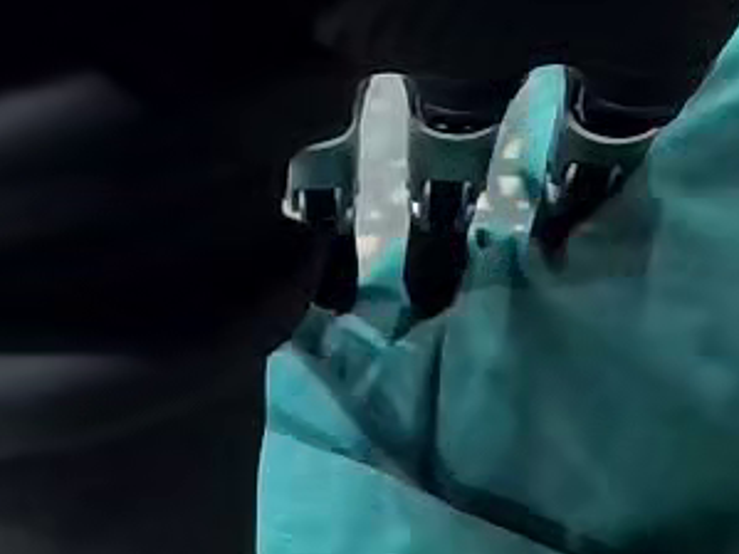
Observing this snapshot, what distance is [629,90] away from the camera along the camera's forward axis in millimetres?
102

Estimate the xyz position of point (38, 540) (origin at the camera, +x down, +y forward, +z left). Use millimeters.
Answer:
(19, 51, 24)

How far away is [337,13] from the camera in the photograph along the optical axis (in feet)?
0.187

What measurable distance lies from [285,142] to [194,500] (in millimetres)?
27

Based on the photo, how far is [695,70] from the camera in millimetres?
87

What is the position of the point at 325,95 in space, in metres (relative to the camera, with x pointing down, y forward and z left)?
(-0.013, 0.059, 0.003)

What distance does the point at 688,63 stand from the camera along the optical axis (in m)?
0.082

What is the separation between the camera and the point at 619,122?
4.67 inches

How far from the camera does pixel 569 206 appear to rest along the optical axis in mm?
146

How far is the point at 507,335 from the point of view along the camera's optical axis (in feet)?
0.470

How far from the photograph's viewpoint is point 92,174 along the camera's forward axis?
46mm

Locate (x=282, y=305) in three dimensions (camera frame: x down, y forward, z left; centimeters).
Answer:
(0.2, 5.8, 0.7)

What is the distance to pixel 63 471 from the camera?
1.96 inches
